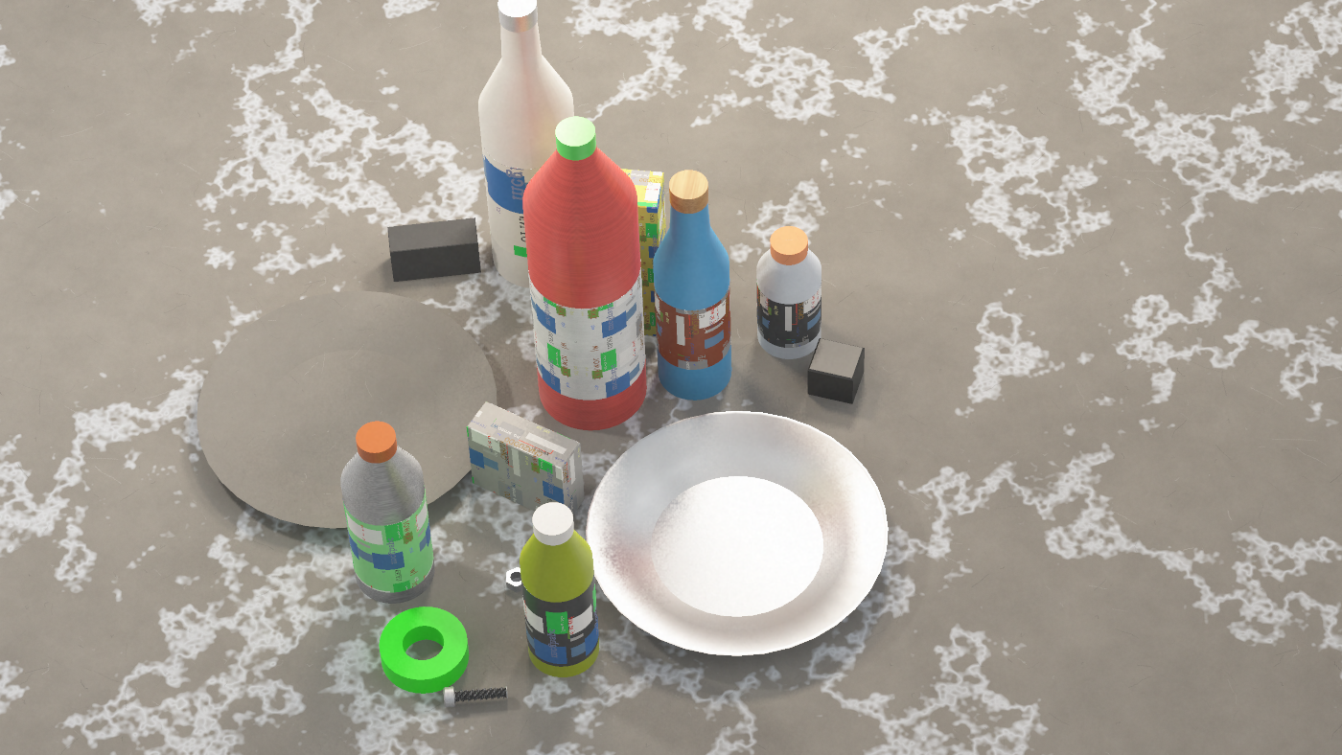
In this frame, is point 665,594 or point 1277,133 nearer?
point 665,594

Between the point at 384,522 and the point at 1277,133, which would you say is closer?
the point at 384,522

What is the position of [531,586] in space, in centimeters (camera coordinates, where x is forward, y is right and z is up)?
(282.4, -10.4, -15.6)

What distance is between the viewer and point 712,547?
297.4 centimetres

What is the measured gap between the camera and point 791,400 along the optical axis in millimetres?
3068

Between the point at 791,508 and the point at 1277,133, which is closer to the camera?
the point at 791,508

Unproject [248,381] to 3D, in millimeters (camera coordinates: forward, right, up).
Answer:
(3081, -343, -4)

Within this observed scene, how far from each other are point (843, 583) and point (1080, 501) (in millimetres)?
209

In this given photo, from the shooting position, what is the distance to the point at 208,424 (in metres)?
3.048

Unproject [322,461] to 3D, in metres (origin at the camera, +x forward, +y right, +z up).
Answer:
(3.037, -0.279, -0.067)

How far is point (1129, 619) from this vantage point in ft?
9.602

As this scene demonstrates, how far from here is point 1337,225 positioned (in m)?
3.167

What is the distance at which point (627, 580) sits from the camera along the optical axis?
9.661 ft

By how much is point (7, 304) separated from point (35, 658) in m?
0.361

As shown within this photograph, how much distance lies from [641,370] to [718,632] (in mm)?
245

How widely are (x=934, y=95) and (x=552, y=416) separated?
18.59 inches

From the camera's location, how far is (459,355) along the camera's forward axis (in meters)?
3.088

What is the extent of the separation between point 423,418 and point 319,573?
167mm

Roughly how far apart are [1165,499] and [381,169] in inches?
28.90

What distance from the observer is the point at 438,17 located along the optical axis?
3343 millimetres

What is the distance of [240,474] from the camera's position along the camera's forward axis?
301.8cm
